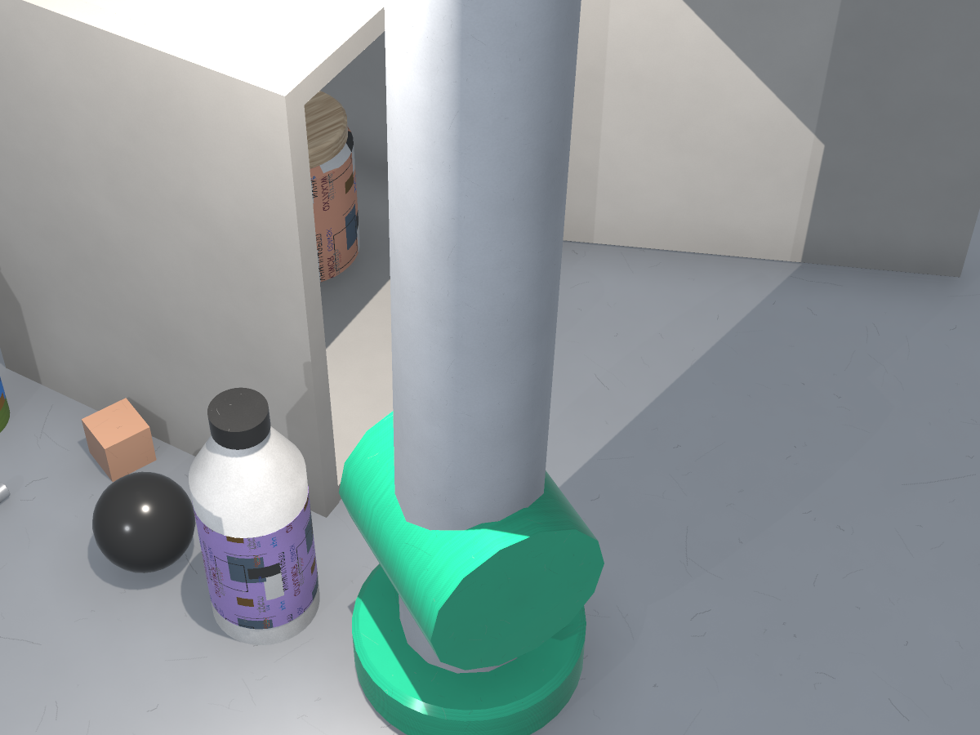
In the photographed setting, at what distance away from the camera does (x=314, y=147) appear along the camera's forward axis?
1.011 m

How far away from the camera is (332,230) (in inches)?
41.62

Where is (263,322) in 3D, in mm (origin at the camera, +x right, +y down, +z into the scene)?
(-120, -24, 874)

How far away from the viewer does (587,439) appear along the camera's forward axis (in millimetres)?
1012

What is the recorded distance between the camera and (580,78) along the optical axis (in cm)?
104.0

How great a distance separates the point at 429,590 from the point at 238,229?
8.24 inches

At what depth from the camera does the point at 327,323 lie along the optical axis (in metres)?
1.062

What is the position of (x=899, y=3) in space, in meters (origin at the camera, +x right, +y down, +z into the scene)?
(0.241, -0.215, 0.972)

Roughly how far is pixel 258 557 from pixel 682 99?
0.407 metres

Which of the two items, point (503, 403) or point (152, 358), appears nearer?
point (503, 403)

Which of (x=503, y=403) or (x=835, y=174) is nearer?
(x=503, y=403)

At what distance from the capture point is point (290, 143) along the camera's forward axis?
0.771m

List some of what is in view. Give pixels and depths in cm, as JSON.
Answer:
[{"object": "bottle", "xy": [254, 523], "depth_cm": 82.9}, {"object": "ball", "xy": [144, 522], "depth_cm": 89.9}]

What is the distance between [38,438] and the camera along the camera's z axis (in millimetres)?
1009

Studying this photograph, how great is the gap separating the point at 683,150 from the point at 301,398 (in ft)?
1.065

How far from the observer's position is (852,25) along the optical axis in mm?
987

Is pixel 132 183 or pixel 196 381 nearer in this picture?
pixel 132 183

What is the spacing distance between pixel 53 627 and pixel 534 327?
377 mm
